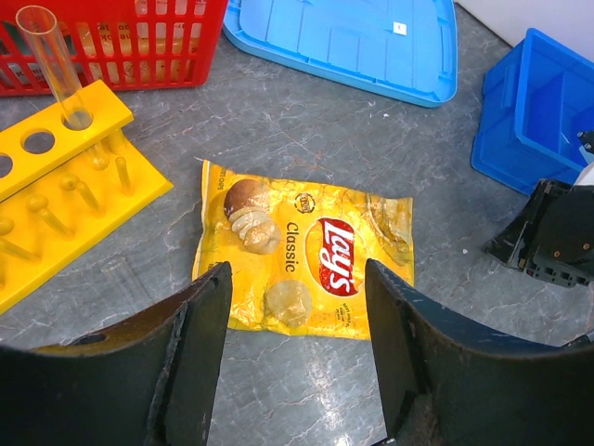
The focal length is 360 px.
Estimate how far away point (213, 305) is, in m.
0.12
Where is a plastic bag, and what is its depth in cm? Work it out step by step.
Pixel: (298, 241)
Endpoints: (200, 242), (413, 267)
Apparent size = sqrt((413 - 200)^2 + (267 - 242)^2) = 214 px
True size ≈ 23.7 cm
Distance = focal length * true size / apparent size = 360 * 23.7 / 214 = 39.9 cm
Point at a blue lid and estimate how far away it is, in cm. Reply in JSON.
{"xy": [393, 48], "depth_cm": 51.3}
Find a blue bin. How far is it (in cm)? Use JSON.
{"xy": [539, 88], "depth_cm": 56.0}
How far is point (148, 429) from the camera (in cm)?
7.0
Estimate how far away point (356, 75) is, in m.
0.49
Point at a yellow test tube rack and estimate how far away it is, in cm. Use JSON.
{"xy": [62, 202], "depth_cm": 32.8}
